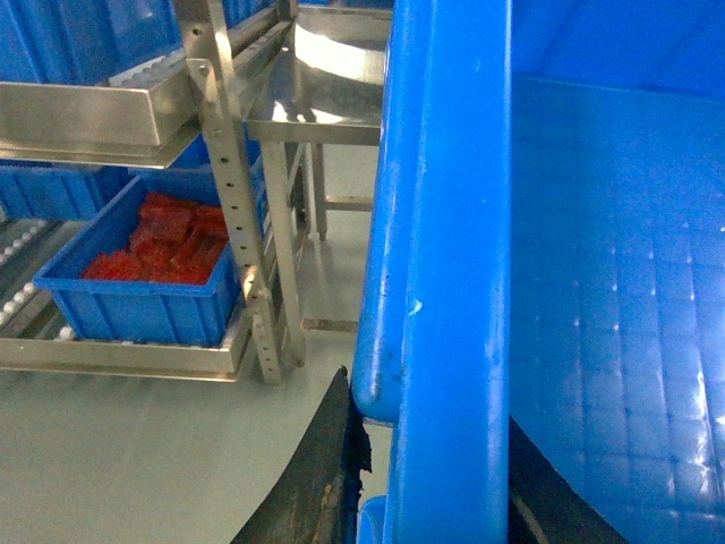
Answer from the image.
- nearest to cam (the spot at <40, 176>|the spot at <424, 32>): the spot at <424, 32>
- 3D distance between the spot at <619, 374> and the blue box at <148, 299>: 858 millimetres
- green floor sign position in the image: no green floor sign in this image
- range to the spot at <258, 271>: 946 millimetres
